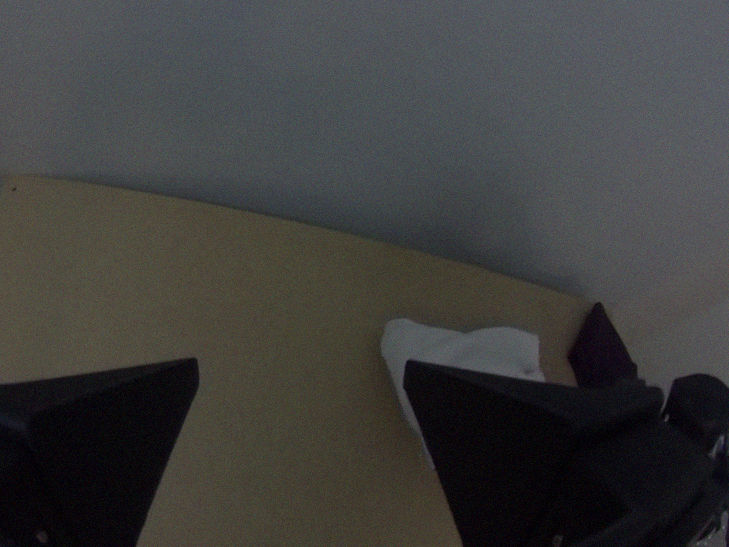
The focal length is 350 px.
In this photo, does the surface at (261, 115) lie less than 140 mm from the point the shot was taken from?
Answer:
No.
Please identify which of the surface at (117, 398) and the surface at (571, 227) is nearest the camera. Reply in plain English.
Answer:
The surface at (117, 398).
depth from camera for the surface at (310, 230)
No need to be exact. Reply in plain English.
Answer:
Depth: 448 mm.
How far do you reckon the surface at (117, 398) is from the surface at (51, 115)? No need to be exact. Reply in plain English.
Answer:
~418 mm
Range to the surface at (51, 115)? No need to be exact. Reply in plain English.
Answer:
249 mm from the camera.
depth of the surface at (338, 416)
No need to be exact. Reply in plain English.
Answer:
Looks like 364 mm.
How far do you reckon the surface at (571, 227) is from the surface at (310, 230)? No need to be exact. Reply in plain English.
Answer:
The distance is about 442 mm.
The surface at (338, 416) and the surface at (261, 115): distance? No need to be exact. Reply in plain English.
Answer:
Best guess: 334 mm.
